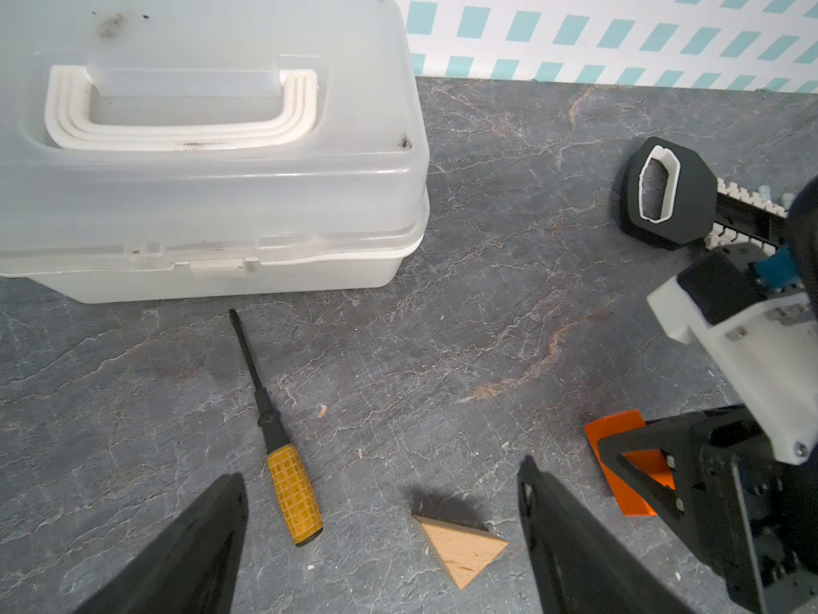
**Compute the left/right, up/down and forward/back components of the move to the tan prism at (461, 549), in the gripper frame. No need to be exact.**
right: 5 cm; down: 13 cm; forward: 6 cm

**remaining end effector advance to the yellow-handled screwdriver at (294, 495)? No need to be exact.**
roughly 8 cm

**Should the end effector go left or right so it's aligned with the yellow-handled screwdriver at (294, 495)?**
left

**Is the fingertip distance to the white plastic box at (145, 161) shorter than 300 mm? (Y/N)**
Y

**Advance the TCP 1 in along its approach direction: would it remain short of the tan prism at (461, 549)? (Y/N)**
Y

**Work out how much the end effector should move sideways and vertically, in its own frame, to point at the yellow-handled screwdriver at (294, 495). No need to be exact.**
left: 5 cm; down: 11 cm

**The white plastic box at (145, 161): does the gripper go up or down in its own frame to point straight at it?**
up

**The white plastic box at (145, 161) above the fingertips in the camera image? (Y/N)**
Y

